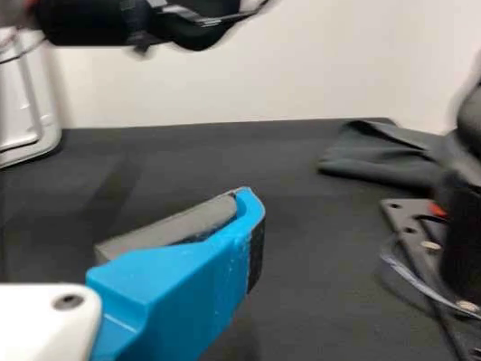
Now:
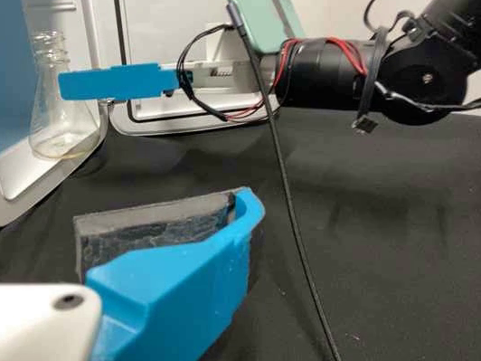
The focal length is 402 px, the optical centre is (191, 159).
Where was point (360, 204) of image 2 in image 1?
[100, 220]
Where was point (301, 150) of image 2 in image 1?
[69, 178]
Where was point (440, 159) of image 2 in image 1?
[182, 166]
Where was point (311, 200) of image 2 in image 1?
[57, 225]
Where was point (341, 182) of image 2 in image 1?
[92, 202]
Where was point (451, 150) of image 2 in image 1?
[194, 156]
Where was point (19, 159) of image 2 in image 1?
out of view
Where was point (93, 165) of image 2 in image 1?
out of view
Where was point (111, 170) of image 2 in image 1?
out of view
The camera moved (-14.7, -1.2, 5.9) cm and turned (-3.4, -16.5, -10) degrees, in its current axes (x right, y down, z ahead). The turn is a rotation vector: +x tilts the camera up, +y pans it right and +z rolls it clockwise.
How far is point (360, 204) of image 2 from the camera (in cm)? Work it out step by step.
Same point in image 1: (100, 220)
Lens distortion: small
With the camera's turn undone = (100, 220) rotated by (3.4, 16.5, 10) degrees = (210, 188)
Parallax in x = 210 - 360 = -150 px
Pixels from centre = 210 - 191 = 19 px
Depth = (focal length * move right - pixels from centre * move ahead) / parallax = (402 * (-14.7) - 19 * 5.9) / (-150) = (-5909.4 - 112.1) / (-150) = -6021.5 / (-150) = 40.1 cm
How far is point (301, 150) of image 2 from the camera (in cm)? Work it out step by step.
Same point in image 1: (69, 178)
Lens distortion: small
With the camera's turn undone = (69, 178) rotated by (3.4, 16.5, 10) degrees = (188, 143)
Parallax in x = 188 - 301 = -113 px
Pixels from centre = 188 - 191 = -3 px
Depth = (focal length * move right - pixels from centre * move ahead) / parallax = (402 * (-14.7) - (-3) * 5.9) / (-113) = (-5909.4 - (-17.7)) / (-113) = -5891.7 / (-113) = 52.1 cm
